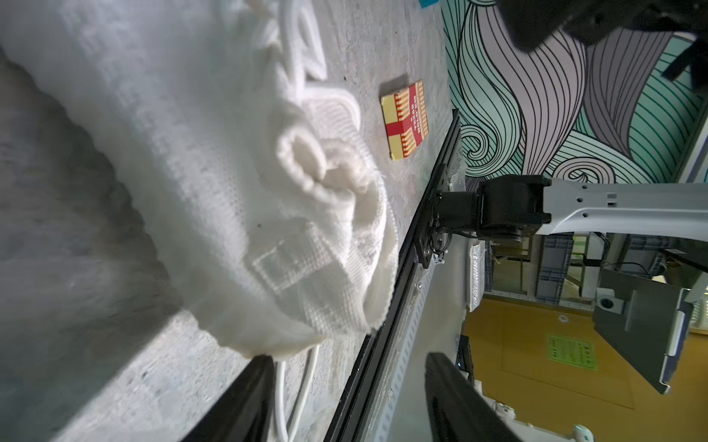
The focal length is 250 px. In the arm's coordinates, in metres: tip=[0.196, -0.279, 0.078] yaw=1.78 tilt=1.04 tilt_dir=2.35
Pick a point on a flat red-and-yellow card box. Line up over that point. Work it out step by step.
Flat red-and-yellow card box: pixel (406, 122)
Where the gripper would land: (237, 322)
Offset right in the image ≈ 0.186 m
Offset up in the image ≈ 0.161 m
Image right, in the arm's axes = (cos(yaw), sin(yaw)) = (cos(1.78), sin(1.78)) = (-0.208, 0.978)
Image up, in the arm's axes = (-sin(yaw), cos(yaw)) = (-0.978, -0.208)
Move = offset right · image right + offset up · image up = 0.186 · (-0.208, 0.978) + 0.161 · (-0.978, -0.208) = (-0.196, 0.148) m
New position = tip + move = (0.196, -0.279) + (-0.196, 0.148) = (0.000, -0.131) m
Distance to move = √((-0.196)² + 0.148²) = 0.246 m
Lined up already (within 0.02 m)? 0.246 ≥ 0.02, so no
